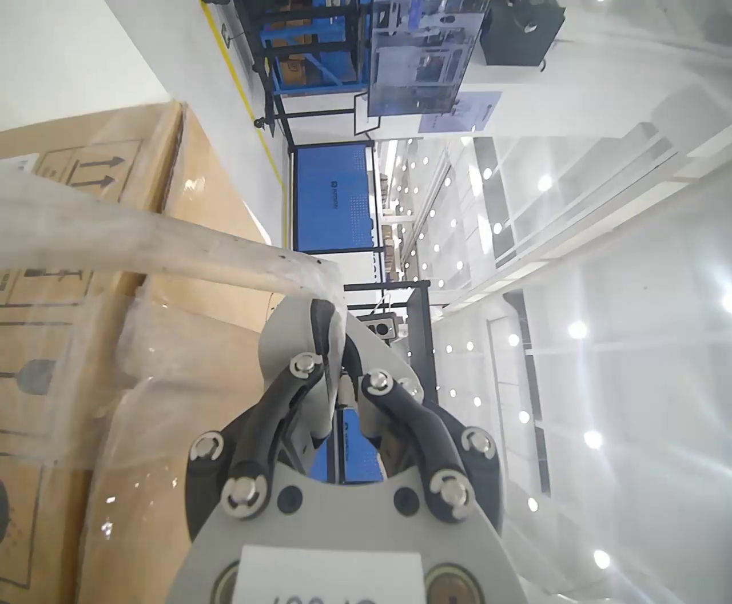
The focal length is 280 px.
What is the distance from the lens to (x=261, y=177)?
258.2cm

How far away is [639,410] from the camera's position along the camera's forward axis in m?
3.156

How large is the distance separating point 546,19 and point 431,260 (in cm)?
427.3

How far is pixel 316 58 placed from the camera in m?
2.438

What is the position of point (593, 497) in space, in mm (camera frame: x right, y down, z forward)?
(3323, 2593, 3413)

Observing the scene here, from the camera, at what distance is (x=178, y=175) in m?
0.108

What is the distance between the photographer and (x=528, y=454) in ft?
14.070

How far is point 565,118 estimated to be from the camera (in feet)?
10.378

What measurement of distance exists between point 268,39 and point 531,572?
728.8 cm

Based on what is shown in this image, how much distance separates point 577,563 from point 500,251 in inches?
188.38

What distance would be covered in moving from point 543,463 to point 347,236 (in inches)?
179.03

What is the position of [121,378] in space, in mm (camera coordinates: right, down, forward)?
(-75, 24, 87)

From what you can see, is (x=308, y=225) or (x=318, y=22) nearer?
(x=318, y=22)

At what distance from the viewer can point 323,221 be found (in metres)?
3.391

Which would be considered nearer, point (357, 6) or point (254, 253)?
point (254, 253)

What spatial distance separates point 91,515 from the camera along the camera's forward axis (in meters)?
0.074

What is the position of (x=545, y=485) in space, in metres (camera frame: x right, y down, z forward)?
(3.014, 2.750, 3.997)

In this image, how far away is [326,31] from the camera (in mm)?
2125

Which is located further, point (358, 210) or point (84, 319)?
point (358, 210)

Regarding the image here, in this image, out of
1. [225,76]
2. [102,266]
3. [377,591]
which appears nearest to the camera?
[377,591]

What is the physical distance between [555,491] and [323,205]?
5.300 m

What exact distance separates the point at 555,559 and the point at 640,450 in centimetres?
204.7

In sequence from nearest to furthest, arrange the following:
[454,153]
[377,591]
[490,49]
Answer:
1. [377,591]
2. [490,49]
3. [454,153]
